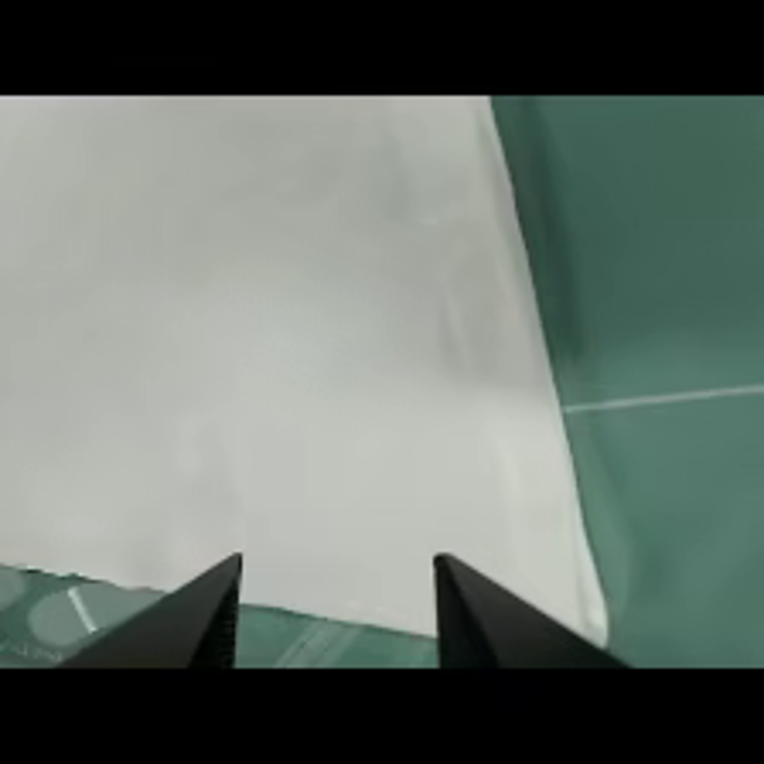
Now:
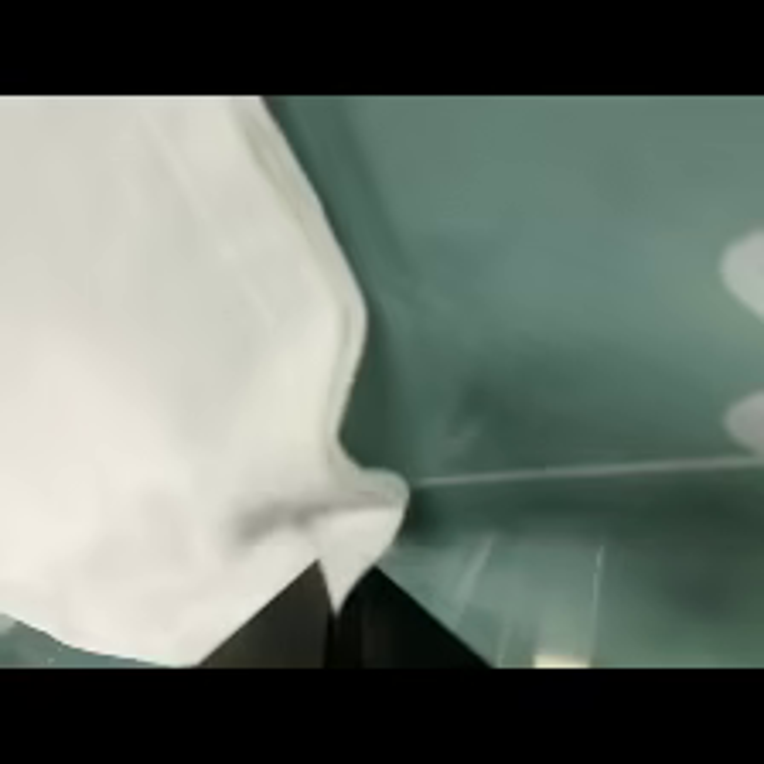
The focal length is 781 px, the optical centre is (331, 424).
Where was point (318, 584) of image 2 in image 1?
moved
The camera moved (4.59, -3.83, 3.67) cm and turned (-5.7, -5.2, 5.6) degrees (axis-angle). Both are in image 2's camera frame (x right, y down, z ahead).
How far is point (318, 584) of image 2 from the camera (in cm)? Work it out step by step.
Same point in image 1: it moved, so can't triangulate
Depth ≈ 17.1 cm
